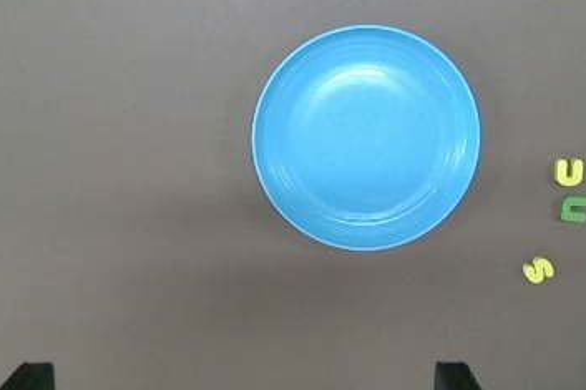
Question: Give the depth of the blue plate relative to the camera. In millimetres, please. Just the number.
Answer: 575

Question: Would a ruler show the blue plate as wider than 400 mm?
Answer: nope

